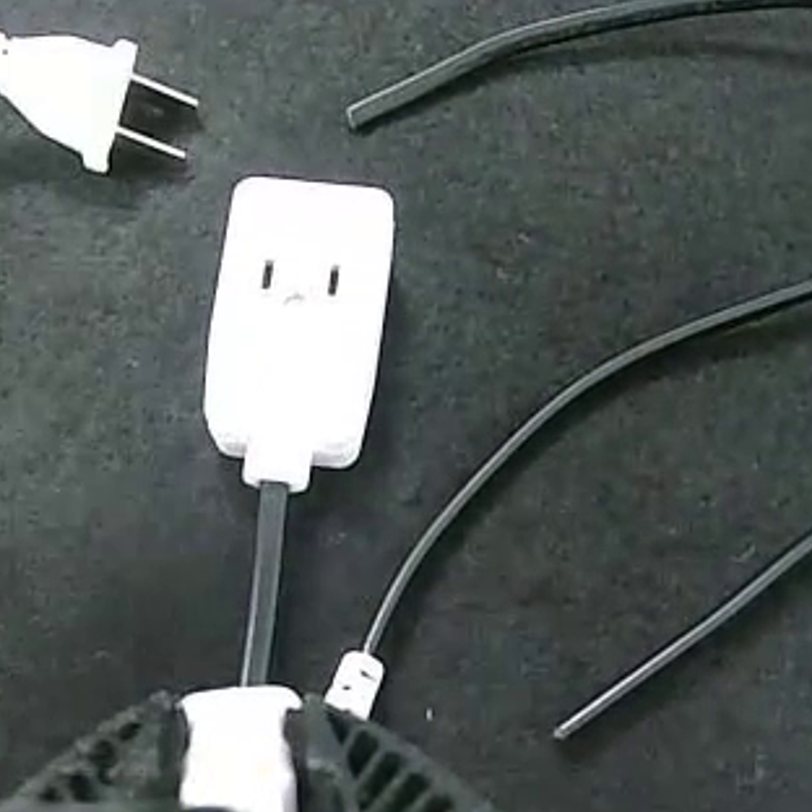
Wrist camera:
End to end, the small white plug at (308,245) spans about 5.5 cm.
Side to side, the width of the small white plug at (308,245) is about 3.0 cm.
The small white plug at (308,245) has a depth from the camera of 20.9 cm.
